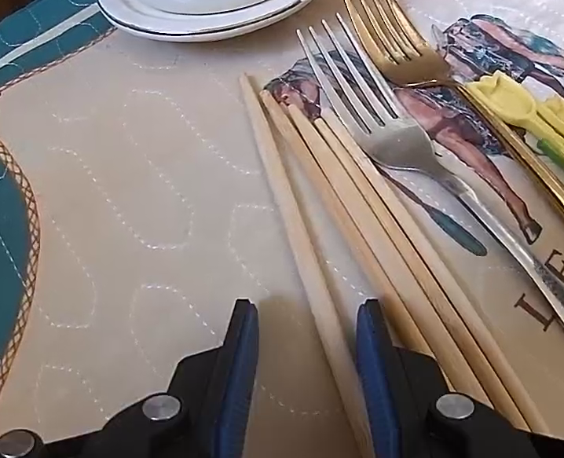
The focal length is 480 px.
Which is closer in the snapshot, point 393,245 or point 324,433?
point 324,433

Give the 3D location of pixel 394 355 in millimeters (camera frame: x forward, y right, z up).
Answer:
(93, 22, -26)

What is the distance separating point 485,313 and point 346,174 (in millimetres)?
61

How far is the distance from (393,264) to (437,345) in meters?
0.027

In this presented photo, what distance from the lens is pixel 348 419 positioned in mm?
118

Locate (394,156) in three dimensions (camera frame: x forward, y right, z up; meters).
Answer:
(0.155, 0.037, 0.024)

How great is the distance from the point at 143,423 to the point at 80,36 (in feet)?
0.594

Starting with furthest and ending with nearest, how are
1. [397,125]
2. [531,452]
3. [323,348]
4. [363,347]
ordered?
1. [397,125]
2. [323,348]
3. [363,347]
4. [531,452]

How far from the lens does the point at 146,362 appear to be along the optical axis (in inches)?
4.99

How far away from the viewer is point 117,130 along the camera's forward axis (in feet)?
0.541

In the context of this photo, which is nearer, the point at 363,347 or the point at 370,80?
the point at 363,347

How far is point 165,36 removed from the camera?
16.2 centimetres

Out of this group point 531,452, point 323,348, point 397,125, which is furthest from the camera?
point 397,125

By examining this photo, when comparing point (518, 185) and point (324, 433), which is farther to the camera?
point (518, 185)

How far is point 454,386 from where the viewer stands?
118 mm

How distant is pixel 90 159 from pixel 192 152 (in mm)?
37

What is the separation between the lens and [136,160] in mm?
159

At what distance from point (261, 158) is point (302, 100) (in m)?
0.029

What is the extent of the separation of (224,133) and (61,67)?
8.4 cm

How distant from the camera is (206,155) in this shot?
0.159 metres

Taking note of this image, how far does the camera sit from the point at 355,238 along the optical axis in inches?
5.57

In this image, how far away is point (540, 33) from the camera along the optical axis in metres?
0.183

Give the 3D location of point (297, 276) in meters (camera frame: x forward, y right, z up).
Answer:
(0.138, 0.004, -0.013)
